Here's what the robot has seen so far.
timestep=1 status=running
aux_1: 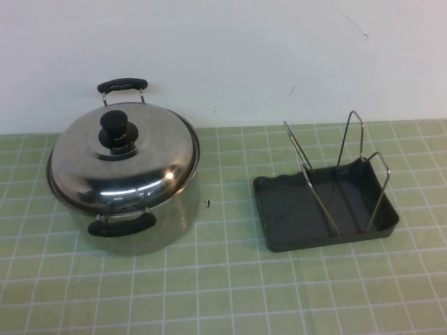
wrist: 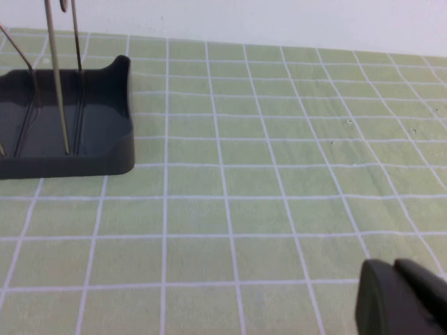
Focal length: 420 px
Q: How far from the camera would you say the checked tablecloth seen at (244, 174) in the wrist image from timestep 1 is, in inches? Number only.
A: 14.6
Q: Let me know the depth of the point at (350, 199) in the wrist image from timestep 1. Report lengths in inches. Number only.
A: 14.2
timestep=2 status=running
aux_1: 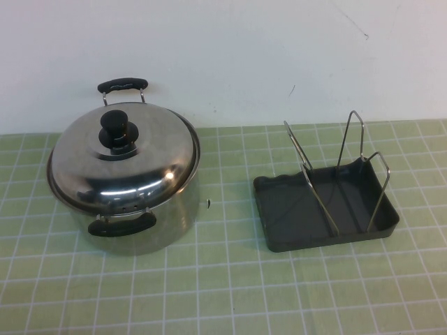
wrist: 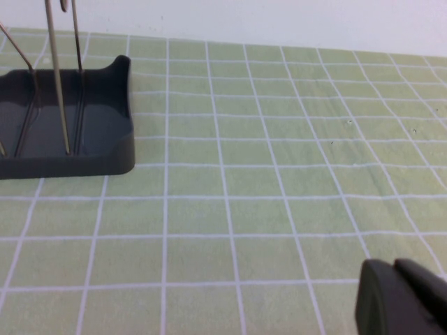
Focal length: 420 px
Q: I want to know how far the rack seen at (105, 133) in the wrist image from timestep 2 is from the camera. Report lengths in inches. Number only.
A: 15.5
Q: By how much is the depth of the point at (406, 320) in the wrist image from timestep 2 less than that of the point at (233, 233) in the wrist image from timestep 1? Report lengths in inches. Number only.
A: 9.3
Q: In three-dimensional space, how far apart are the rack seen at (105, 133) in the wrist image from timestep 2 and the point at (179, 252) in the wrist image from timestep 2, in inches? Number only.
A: 6.0
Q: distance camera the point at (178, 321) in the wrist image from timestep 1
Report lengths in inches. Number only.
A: 10.4
